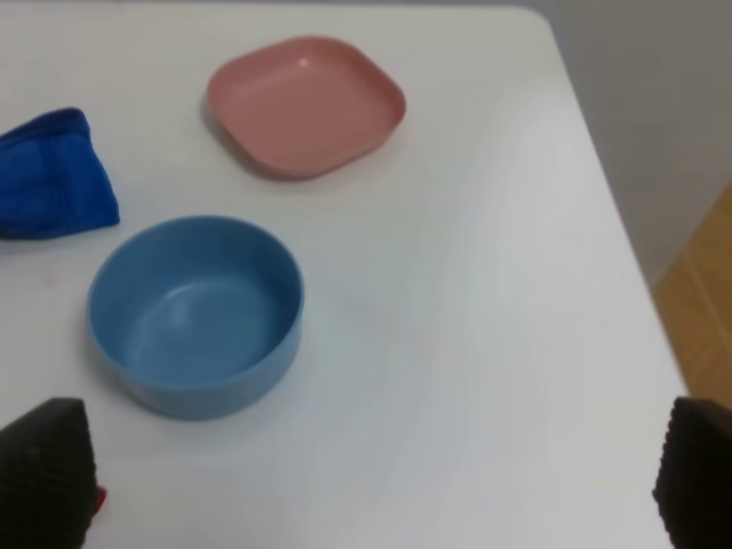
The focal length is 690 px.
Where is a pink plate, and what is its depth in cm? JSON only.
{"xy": [305, 103], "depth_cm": 55.4}
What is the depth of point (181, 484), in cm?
35.6
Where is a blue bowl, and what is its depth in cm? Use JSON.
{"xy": [195, 308], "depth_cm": 41.8}
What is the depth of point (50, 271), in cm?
43.5
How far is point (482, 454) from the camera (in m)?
0.378
